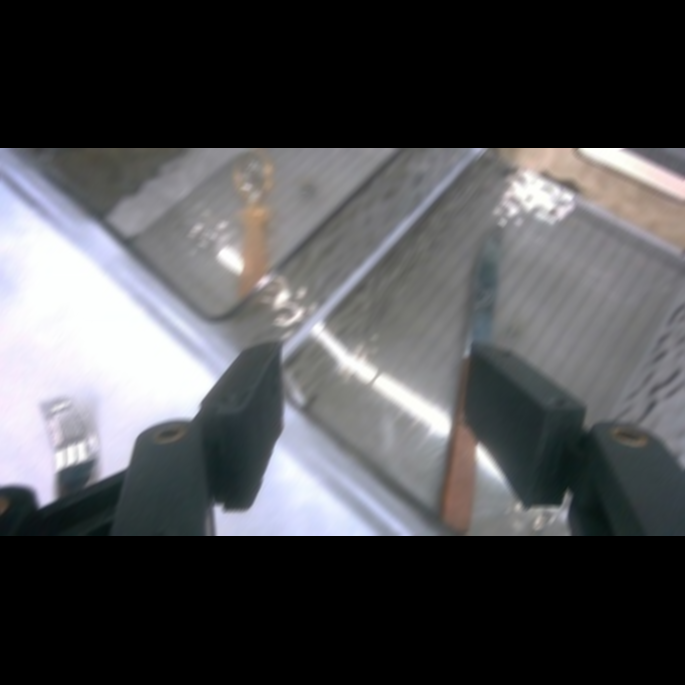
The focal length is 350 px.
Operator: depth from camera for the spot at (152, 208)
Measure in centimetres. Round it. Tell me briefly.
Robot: The camera depth at the spot at (152, 208) is 28 cm.
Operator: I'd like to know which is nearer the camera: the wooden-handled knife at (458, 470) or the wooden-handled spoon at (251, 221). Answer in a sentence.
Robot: Between the wooden-handled knife at (458, 470) and the wooden-handled spoon at (251, 221), the one that comes first in depth is the wooden-handled knife.
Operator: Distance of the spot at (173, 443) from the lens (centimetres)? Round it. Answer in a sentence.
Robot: The distance from the camera to the spot at (173, 443) is 6 cm.
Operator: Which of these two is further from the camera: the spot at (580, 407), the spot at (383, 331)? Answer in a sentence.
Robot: In this photo, of the spot at (580, 407) and the spot at (383, 331), the more distant one is the spot at (383, 331).
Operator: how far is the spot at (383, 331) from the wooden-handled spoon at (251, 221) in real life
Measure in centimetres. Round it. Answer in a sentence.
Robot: As the crow flies, the wooden-handled spoon at (251, 221) to the spot at (383, 331) is 13 cm.
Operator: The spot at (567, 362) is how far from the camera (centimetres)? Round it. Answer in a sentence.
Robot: The photo places the spot at (567, 362) at a depth of 22 cm.
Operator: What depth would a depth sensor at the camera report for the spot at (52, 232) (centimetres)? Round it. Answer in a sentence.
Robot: The photo places the spot at (52, 232) at a depth of 27 cm.
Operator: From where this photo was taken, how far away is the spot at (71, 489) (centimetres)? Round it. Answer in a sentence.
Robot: Along the camera's viewing axis, the spot at (71, 489) is 21 cm out.
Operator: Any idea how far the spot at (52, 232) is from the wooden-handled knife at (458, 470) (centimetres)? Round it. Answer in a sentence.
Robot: The Euclidean distance from the spot at (52, 232) to the wooden-handled knife at (458, 470) measures 34 cm.
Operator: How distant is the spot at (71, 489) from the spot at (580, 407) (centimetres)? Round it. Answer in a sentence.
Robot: The distance separating the spot at (580, 407) and the spot at (71, 489) is roughly 26 cm.
